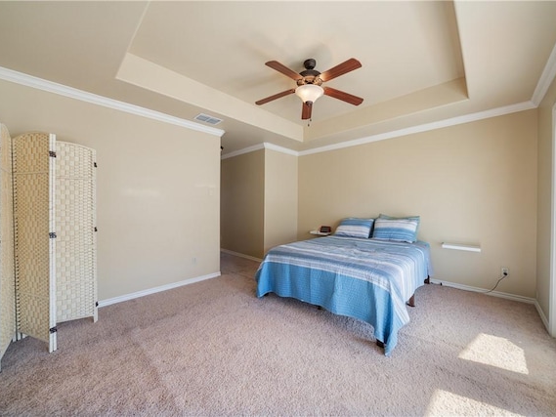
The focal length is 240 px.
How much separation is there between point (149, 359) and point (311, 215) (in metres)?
3.87

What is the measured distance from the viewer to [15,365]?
1.83 metres

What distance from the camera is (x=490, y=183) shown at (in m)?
3.08

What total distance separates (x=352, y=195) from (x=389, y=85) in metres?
1.97

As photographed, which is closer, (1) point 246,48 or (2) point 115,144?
(1) point 246,48

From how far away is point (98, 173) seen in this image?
2845 millimetres

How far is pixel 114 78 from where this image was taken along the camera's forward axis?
243cm

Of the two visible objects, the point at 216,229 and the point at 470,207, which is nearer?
the point at 470,207

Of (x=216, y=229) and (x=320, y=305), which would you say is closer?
(x=320, y=305)

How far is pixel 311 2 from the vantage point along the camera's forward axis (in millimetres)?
1834

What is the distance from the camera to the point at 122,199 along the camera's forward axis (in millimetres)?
3032

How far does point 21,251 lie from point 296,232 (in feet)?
14.1

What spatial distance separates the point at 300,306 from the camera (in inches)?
110

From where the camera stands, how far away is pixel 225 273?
4133 millimetres

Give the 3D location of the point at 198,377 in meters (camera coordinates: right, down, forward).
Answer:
(-0.55, 1.19, 1.68)

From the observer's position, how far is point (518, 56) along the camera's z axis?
6.53 ft

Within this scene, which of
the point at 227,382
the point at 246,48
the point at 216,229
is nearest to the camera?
the point at 227,382

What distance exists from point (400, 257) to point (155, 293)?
3.14m

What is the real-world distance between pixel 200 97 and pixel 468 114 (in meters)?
3.64

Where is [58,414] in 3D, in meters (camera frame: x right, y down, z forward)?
(-1.28, 1.21, 1.41)

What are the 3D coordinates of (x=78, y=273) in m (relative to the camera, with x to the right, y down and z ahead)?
(-2.01, 0.66, 2.44)

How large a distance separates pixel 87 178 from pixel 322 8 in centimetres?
275

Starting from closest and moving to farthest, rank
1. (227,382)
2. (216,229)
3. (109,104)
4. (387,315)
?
(227,382)
(387,315)
(109,104)
(216,229)
